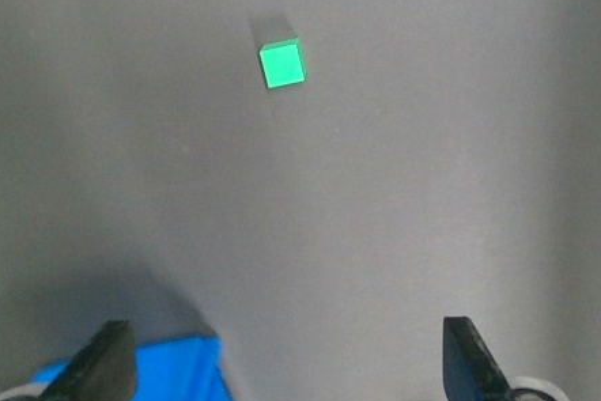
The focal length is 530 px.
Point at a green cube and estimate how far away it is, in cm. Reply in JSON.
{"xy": [282, 60], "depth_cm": 49.7}
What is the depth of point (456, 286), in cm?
61.6
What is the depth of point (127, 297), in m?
0.63
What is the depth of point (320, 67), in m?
0.53
